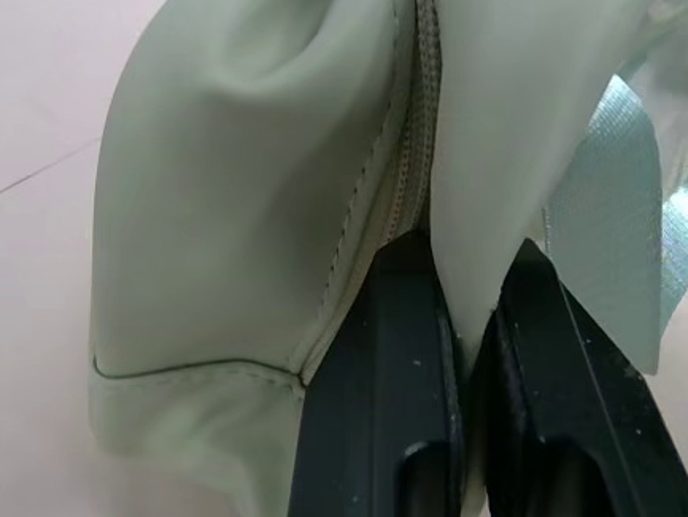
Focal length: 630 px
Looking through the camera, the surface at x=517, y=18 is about 0.068 m away.
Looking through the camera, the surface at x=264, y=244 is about 0.096 m away.
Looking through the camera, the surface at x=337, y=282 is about 0.100 m away.
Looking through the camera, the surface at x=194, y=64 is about 0.084 m away.
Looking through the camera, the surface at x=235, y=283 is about 0.100 m away.
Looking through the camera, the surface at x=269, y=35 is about 0.087 m away.
